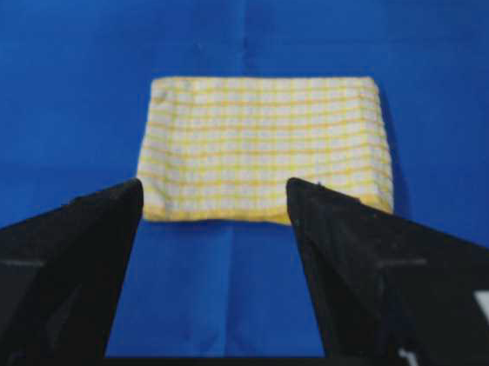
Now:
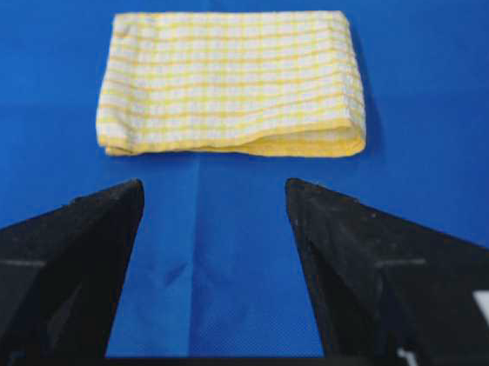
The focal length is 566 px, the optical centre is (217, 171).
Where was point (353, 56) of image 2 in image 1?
[382, 126]
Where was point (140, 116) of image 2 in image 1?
[176, 184]
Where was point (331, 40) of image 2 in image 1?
[360, 109]
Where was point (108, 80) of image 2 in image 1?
[146, 146]
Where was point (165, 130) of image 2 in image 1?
[200, 199]
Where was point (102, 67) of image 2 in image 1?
[141, 132]
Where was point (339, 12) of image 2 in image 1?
[369, 78]
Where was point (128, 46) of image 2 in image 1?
[165, 111]
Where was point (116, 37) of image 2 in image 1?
[153, 102]
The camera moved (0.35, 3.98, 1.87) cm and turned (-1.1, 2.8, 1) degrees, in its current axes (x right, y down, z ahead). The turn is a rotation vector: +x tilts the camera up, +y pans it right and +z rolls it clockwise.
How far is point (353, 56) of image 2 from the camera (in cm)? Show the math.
In image 1: (382, 126)
Lens distortion: small
Corrected for the turn = (382, 126) rotated by (1.1, -2.8, -1) degrees = (352, 113)
Parallax in y = 113 - 56 = 57 px
Pixels from centre = 113 - 171 = -58 px
Depth = (focal length · move down - pixels from centre · move ahead) / parallax = (566 · 3.98 - (-58) · 1.87) / 57 = (2252.68 - (-108.46)) / 57 = 2361.14 / 57 = 41.4 cm
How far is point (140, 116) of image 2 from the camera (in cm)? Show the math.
In image 1: (176, 184)
Lens distortion: small
Corrected for the turn = (176, 184) rotated by (1.1, -2.8, -1) degrees = (148, 174)
Parallax in y = 174 - 116 = 58 px
Pixels from centre = 174 - 171 = 3 px
Depth = (focal length · move down - pixels from centre · move ahead) / parallax = (566 · 3.98 - 3 · 1.87) / 58 = (2252.68 - 5.61) / 58 = 2247.07 / 58 = 38.7 cm
